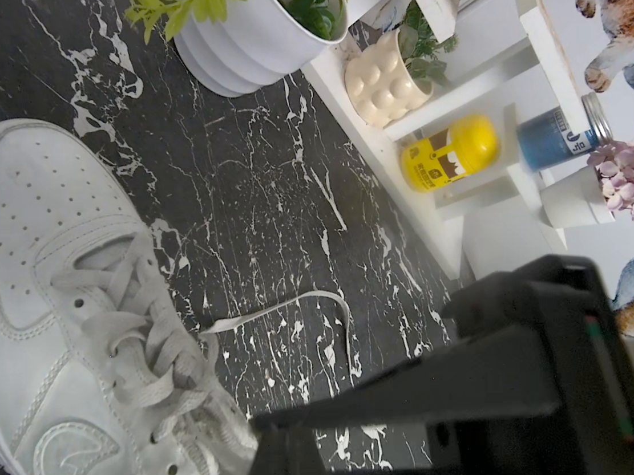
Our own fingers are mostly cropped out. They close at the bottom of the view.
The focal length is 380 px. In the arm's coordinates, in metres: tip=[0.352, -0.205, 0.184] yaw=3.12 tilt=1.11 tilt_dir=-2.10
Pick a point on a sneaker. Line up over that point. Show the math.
Sneaker: at (94, 400)
Going straight down, the gripper lands at: (142, 439)
Offset right in the image ≈ -0.012 m
Offset up in the image ≈ 0.014 m
Image right, in the arm's axes = (cos(yaw), sin(yaw)) = (cos(3.12), sin(3.12)) = (-1.000, 0.022)
Image up, in the arm's axes = (-sin(yaw), cos(yaw)) = (-0.022, -1.000)
Move = offset right * image right + offset up * image up = -0.012 * (-1.000, 0.022) + 0.014 * (-0.022, -1.000) = (0.012, -0.014) m
Target = tip + move = (0.352, -0.205) + (0.012, -0.014) = (0.364, -0.219) m
Length of the move = sqrt(0.012^2 + (-0.014)^2) = 0.018 m
Lined up already (within 0.02 m)? 0.018 < 0.02, so yes
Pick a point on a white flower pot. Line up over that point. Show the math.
White flower pot: at (242, 53)
Going straight down, the gripper lands at: (142, 439)
Offset right in the image ≈ 0.052 m
Offset up in the image ≈ 0.253 m
Image right, in the arm's axes = (cos(yaw), sin(yaw)) = (cos(3.12), sin(3.12)) = (-1.000, 0.022)
Image up, in the arm's axes = (-sin(yaw), cos(yaw)) = (-0.022, -1.000)
Move = offset right * image right + offset up * image up = 0.052 * (-1.000, 0.022) + 0.253 * (-0.022, -1.000) = (-0.058, -0.252) m
Target = tip + move = (0.352, -0.205) + (-0.058, -0.252) = (0.294, -0.457) m
Length of the move = sqrt((-0.058)^2 + (-0.252)^2) = 0.259 m
Lined up already (within 0.02 m)? 0.259 >= 0.02, so no
